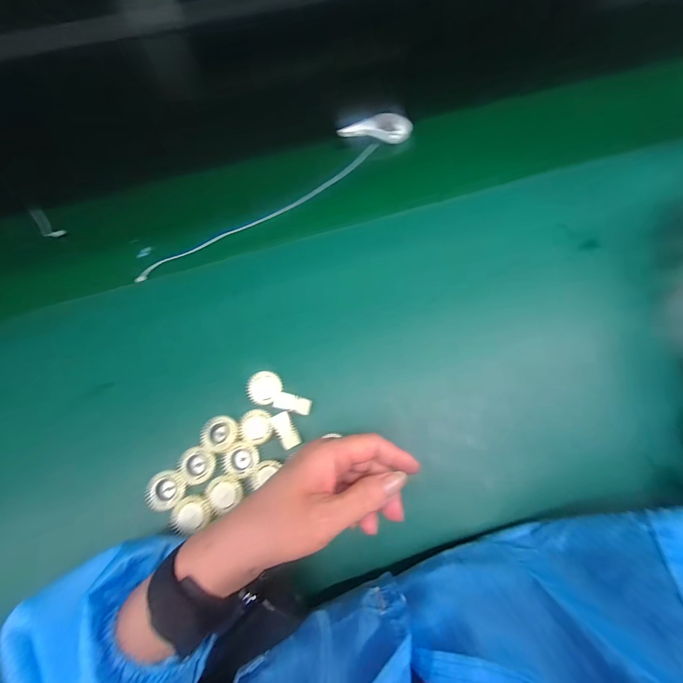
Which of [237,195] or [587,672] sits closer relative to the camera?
[587,672]

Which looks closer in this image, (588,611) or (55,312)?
(588,611)

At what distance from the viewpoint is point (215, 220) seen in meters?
1.032

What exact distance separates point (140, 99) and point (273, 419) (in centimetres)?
99.5

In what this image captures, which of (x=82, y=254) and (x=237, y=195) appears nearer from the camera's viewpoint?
(x=82, y=254)

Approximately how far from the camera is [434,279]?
0.579m

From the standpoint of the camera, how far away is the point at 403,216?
57.0 cm

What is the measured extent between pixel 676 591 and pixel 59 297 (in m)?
0.938

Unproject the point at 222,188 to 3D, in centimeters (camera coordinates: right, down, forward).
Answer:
(-37.4, -48.2, 102.0)

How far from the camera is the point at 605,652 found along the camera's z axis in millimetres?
165

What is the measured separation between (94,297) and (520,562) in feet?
2.609

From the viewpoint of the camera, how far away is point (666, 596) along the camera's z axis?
17.9 cm

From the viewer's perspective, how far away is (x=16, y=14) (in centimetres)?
63.7

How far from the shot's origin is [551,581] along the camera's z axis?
0.685ft

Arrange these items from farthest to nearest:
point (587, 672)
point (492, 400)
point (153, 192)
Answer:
1. point (153, 192)
2. point (492, 400)
3. point (587, 672)

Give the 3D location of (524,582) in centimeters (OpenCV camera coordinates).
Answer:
(12.1, 15.9, 21.4)

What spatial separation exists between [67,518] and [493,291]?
808 mm

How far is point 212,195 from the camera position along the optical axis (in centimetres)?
101.5

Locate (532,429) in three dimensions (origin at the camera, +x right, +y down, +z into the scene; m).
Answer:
(0.290, 0.134, 0.491)

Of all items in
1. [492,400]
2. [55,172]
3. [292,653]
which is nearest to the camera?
[292,653]

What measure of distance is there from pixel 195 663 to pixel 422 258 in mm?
569

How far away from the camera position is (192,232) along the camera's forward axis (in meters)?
1.002

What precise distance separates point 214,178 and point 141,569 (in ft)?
3.444
